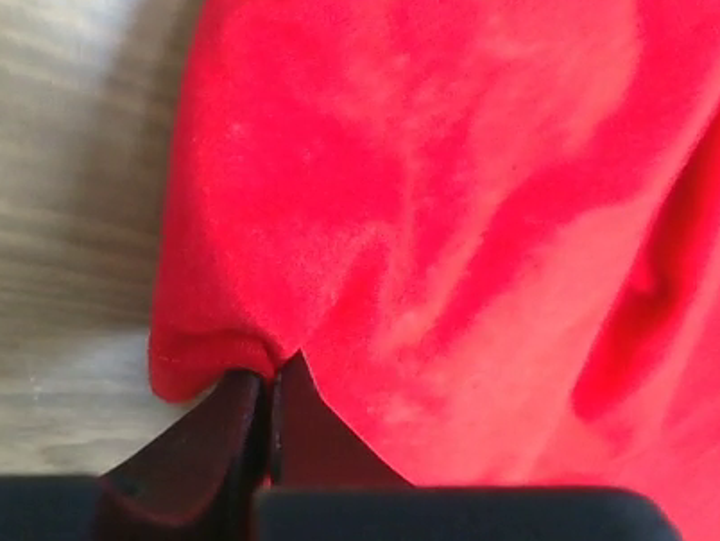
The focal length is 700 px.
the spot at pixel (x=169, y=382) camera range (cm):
15
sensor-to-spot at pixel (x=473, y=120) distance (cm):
17
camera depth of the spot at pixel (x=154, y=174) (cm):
14
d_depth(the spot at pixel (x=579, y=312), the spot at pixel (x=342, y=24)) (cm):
8
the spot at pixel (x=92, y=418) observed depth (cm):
16
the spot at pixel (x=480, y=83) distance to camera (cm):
17
